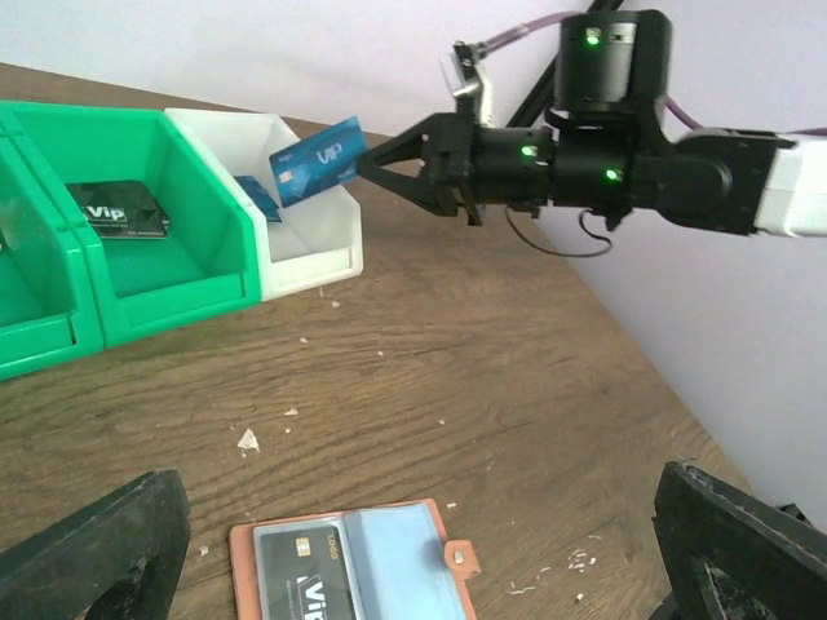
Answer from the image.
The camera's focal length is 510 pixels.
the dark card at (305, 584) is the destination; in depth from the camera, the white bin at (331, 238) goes closer
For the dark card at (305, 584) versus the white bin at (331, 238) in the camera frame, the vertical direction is down.
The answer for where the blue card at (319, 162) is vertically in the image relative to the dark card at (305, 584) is up.
